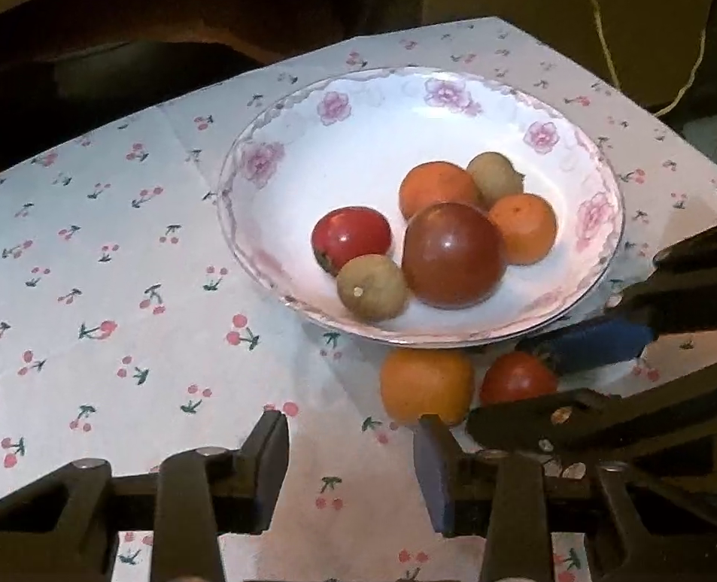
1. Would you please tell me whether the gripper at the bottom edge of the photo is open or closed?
It is open.
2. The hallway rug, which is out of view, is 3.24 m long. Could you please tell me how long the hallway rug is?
The hallway rug is 3.24 m long.
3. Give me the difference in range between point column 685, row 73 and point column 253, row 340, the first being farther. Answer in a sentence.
That's about 0.349 m.
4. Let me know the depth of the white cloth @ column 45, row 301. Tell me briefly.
Roughly 0.237 m from the viewpoint.
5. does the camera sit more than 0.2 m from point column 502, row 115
Yes.
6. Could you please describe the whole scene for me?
A shallow dish with a floral rim sits on a table covered by a cherry-print cloth, holding several round fruits or vegetables in red, orange and dull yellow-green. Two more round items, one orange and one red, lie on the cloth just in front of the dish. Dark gripper fingers show at the bottom, and another dark mechanical gripper reaches in from the right.
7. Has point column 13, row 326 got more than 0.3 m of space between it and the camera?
No.
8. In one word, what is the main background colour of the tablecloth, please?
White
